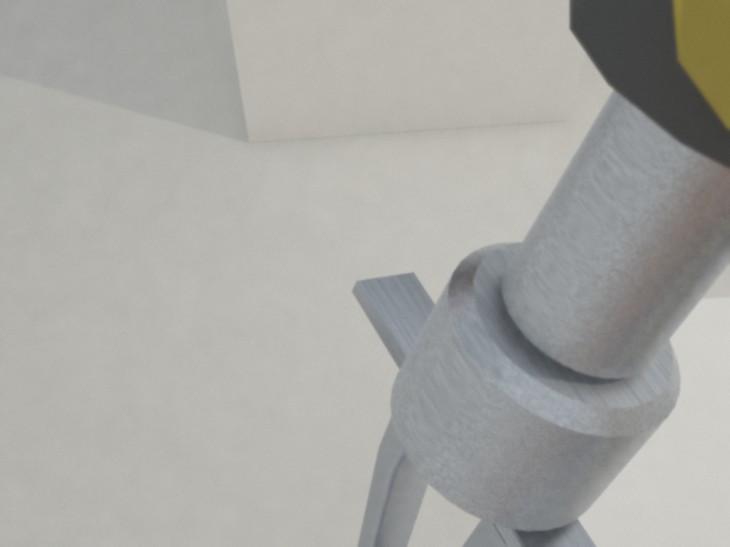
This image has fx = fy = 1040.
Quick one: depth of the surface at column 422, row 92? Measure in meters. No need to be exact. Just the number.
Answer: 1.8
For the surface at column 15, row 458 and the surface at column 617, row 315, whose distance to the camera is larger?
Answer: surface at column 15, row 458
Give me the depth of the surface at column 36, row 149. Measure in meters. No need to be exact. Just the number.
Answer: 1.9
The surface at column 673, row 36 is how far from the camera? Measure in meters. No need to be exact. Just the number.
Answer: 0.2
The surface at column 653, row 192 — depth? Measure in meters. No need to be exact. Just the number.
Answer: 0.2
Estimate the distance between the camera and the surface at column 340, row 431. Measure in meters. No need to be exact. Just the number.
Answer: 1.6
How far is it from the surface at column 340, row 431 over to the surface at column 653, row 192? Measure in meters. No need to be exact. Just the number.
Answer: 1.4
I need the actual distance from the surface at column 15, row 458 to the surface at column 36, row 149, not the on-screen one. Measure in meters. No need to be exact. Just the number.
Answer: 0.6
